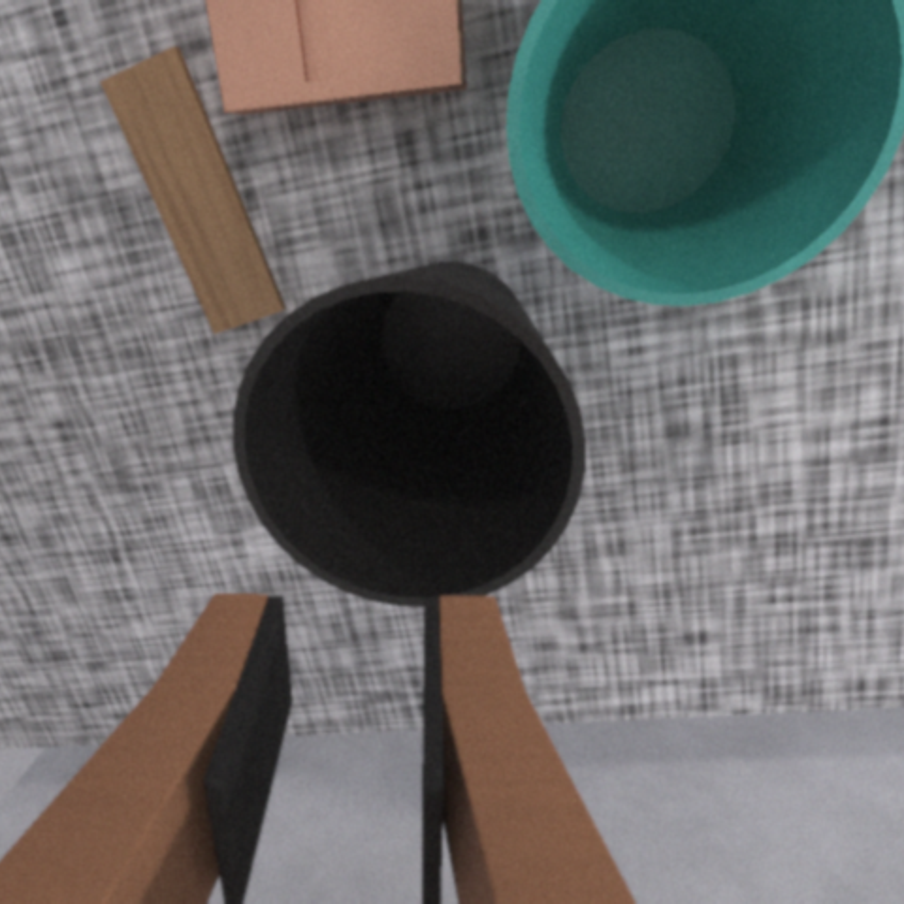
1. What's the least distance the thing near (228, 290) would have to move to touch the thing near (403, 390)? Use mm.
35
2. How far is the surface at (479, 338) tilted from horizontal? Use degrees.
0
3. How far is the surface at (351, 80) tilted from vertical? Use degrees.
90
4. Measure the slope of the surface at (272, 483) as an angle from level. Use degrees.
84
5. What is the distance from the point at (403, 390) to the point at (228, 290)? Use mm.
77
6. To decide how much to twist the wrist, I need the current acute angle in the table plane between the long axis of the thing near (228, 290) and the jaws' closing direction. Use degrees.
70
